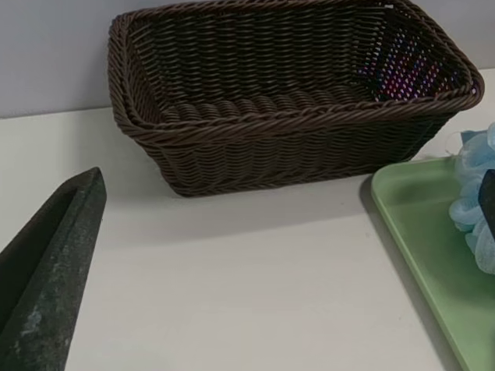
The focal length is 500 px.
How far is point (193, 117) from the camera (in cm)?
52.0
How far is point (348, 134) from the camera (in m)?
0.40
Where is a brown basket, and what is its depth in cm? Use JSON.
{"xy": [288, 90], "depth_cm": 55.3}
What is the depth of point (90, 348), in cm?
34.6
